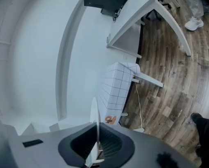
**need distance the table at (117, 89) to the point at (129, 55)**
Just about 93.0 cm.

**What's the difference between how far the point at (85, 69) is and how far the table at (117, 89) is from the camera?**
Depth difference is 50.9 cm.

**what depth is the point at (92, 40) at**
92.3 cm, roughly.

